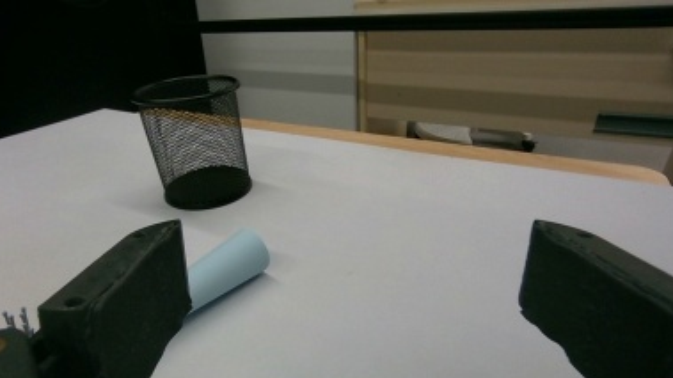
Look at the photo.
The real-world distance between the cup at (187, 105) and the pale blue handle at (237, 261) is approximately 0.135 meters.
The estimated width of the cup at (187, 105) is 0.076 meters.
